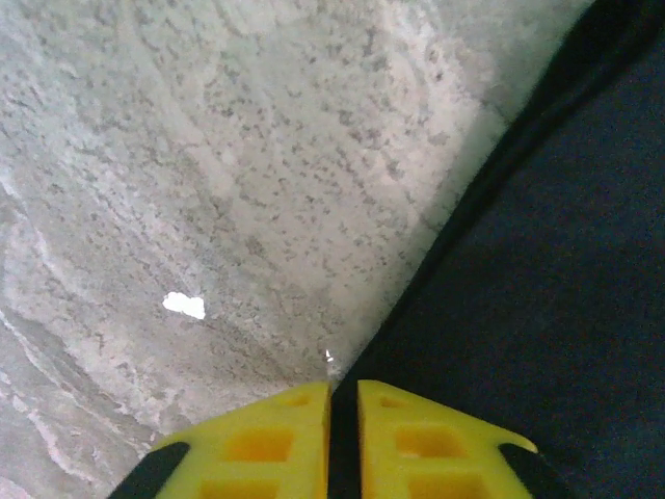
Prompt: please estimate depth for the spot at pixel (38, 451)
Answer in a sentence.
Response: It's about 10.0 centimeters away.

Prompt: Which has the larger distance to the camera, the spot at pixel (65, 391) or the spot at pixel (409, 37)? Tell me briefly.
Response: Looks like the spot at pixel (65, 391).

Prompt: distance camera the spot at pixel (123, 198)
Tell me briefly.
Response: About 8.0 centimeters.

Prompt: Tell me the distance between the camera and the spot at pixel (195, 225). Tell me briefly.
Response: Somewhere near 8.3 centimeters.

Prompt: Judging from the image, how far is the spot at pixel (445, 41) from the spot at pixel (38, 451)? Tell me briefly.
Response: Around 13.2 centimeters.

